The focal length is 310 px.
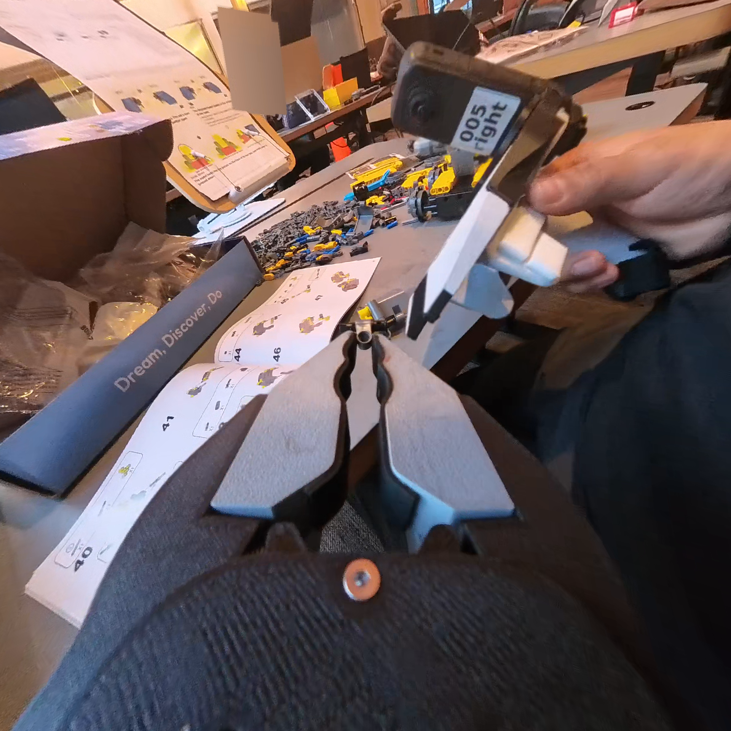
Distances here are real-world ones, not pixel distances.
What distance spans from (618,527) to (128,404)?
357 millimetres

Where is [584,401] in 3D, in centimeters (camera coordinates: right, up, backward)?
(14.8, -2.4, -20.7)

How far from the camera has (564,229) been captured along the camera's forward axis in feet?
0.695

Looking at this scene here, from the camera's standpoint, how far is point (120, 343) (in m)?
0.263

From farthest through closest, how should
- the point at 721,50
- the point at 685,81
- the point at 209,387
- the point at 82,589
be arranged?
the point at 685,81 → the point at 721,50 → the point at 209,387 → the point at 82,589

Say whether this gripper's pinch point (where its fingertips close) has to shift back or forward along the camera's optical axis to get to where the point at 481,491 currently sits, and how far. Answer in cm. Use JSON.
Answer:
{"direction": "back", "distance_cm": 8.5}

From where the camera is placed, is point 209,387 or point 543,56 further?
point 543,56

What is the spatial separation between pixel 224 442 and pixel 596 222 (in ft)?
0.799

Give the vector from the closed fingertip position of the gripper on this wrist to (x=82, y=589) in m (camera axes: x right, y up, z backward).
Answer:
(-0.156, -0.139, -0.018)

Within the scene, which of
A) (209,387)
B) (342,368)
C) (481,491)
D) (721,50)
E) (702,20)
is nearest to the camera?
(481,491)

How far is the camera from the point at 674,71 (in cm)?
51.0

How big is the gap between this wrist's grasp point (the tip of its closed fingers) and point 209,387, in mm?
151

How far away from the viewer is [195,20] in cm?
479.8

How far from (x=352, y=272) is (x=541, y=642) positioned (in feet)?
1.146

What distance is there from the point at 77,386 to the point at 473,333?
12.14 inches

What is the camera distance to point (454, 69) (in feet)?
0.600

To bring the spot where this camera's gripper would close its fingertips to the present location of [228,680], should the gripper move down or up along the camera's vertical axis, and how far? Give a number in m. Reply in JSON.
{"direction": "down", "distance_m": 0.056}

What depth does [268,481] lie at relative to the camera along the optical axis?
0.069m

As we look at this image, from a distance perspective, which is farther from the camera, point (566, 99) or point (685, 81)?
point (685, 81)

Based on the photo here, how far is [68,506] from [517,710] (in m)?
0.304

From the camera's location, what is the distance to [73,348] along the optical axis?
270mm

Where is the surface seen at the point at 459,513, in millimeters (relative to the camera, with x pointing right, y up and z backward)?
(19, -31, -63)

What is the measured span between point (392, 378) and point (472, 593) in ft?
0.205

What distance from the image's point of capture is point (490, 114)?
0.652ft

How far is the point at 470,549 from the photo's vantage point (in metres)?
0.060

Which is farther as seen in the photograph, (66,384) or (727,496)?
(66,384)

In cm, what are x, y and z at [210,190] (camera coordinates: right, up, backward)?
(-27.5, 31.1, -54.4)
